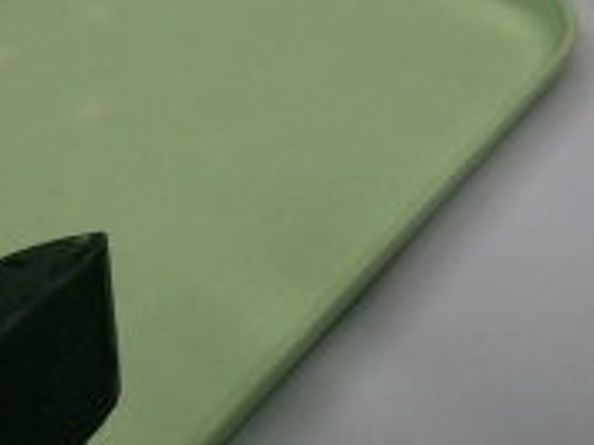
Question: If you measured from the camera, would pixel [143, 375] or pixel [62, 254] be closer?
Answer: The nearer one is pixel [62, 254].

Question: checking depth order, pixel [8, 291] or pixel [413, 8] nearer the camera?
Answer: Pixel [8, 291], I think.

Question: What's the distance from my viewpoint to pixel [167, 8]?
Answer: I'd estimate 24.5 centimetres.

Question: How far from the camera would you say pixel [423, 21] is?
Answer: It's roughly 22.5 centimetres from the lens.

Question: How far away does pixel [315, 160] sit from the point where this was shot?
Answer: 19.4 centimetres or so.

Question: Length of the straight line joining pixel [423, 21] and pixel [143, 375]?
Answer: Around 13.5 centimetres.

